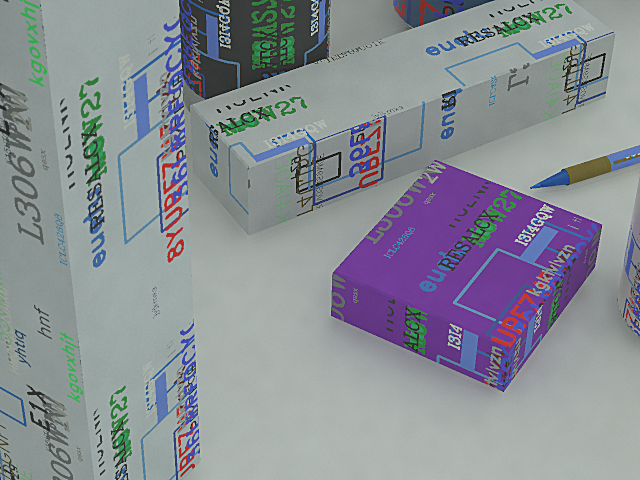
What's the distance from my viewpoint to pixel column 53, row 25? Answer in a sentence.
In camera coordinates, pixel column 53, row 25 has a depth of 42.7cm.
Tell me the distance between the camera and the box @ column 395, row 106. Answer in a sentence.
From the lens, the box @ column 395, row 106 is about 70.6cm away.
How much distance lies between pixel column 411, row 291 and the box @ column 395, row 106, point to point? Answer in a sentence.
Taking depth into account, pixel column 411, row 291 and the box @ column 395, row 106 are 10.2cm apart.
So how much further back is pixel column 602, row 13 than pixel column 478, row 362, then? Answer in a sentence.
Seen from the camera, pixel column 602, row 13 lies further off than pixel column 478, row 362 by about 19.9cm.
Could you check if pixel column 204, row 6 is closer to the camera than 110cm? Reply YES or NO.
YES
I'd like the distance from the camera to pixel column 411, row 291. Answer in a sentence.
Pixel column 411, row 291 has a depth from the camera of 63.9cm.
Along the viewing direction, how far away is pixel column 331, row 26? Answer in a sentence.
From the lens, pixel column 331, row 26 is about 81.8cm away.
